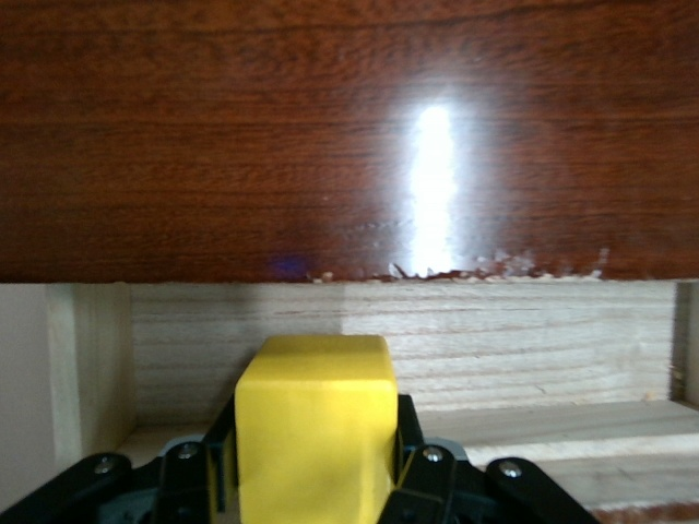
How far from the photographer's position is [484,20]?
13.0 centimetres

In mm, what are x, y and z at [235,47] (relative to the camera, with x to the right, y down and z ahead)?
(-34, -63, 122)

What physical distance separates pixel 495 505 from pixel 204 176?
117 mm

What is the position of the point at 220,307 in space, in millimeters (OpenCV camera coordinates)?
(-66, 22, 211)

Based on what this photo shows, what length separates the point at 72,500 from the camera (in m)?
0.096

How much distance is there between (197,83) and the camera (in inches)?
4.78

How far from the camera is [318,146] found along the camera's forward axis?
0.126 meters

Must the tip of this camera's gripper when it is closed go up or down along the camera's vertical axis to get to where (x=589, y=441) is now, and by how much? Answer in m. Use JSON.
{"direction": "down", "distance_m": 0.024}

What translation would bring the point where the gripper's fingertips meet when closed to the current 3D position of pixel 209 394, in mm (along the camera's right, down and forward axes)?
(-61, 6, 48)

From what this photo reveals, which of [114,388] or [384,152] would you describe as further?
[114,388]

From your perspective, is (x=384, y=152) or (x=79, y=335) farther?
(x=79, y=335)

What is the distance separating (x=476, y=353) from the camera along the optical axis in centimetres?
22.8

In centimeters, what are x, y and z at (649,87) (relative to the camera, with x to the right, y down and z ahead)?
(9.7, -5.7, 13.7)

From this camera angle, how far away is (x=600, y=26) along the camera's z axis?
134 mm

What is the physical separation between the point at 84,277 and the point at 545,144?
145 millimetres

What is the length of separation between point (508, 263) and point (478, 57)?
6.5 centimetres

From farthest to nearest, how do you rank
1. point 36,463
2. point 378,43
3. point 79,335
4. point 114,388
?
1. point 36,463
2. point 114,388
3. point 79,335
4. point 378,43

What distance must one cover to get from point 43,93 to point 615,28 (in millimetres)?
174

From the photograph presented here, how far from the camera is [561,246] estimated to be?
135mm

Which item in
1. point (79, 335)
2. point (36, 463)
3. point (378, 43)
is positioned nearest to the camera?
point (378, 43)

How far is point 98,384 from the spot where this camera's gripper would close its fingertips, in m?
0.095

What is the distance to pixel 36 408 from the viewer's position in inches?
8.48

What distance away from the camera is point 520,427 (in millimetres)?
209

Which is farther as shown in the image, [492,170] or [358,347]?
[358,347]

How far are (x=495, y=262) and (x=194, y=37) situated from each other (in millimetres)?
112

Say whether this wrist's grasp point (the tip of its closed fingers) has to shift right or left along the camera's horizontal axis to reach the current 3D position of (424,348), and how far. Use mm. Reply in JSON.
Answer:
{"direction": "right", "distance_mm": 49}

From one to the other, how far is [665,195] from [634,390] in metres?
0.149
